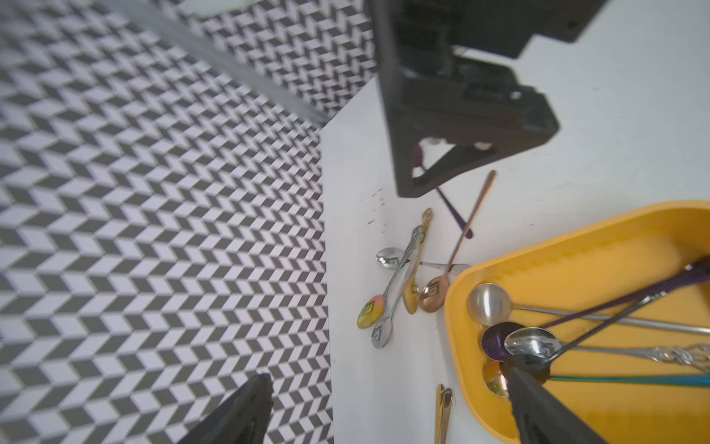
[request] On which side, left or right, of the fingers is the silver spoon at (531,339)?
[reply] right
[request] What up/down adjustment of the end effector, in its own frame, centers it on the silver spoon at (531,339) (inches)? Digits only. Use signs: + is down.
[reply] 5
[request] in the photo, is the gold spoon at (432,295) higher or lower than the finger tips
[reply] higher
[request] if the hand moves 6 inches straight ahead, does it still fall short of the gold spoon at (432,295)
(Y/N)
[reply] Y
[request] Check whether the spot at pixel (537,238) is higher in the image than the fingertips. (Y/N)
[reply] Y
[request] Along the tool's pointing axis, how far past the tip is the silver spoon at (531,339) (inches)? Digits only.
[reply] 5
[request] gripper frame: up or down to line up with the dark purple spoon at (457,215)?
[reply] down
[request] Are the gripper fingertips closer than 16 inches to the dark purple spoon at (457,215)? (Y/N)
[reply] Y
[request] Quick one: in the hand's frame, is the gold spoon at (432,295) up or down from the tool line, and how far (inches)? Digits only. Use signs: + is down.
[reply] 6
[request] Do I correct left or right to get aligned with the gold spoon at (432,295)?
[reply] right
